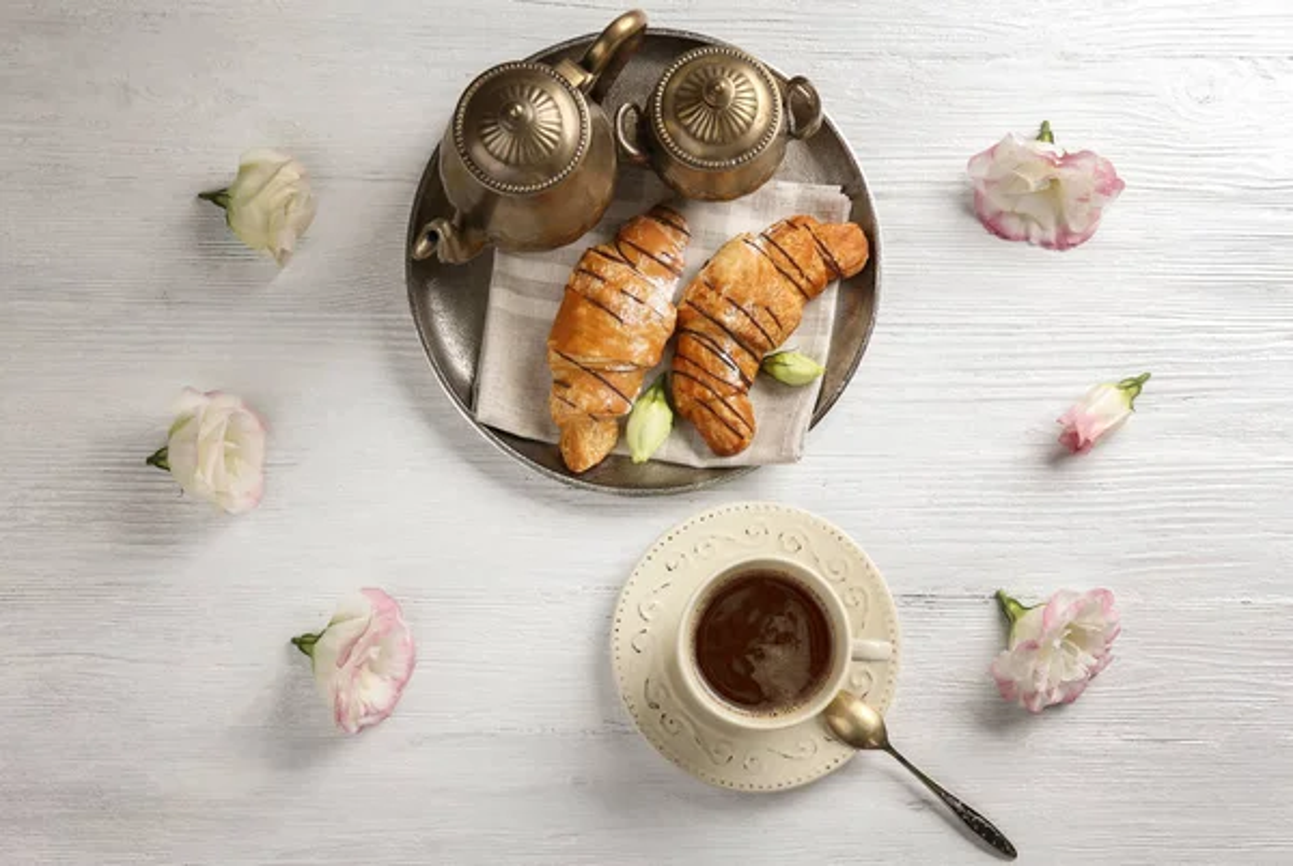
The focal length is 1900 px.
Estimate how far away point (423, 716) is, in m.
1.03
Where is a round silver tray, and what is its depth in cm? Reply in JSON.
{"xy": [470, 287], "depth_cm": 100.3}
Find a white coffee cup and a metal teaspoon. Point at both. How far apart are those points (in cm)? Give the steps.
White coffee cup: at (798, 709), depth ~ 95.0 cm
Metal teaspoon: at (876, 737), depth ~ 96.8 cm
Difference across the image ~ 4.4 cm
Depth difference = 96.8 - 95.0 = 1.8 cm
Straight-line distance = sqrt(difference across the image**2 + depth difference**2) = sqrt(4.4**2 + 1.8**2) = 4.8 cm
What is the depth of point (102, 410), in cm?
104.0
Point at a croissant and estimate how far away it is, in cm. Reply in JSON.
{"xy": [613, 332], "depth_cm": 96.9}
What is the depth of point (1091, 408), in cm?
102.6
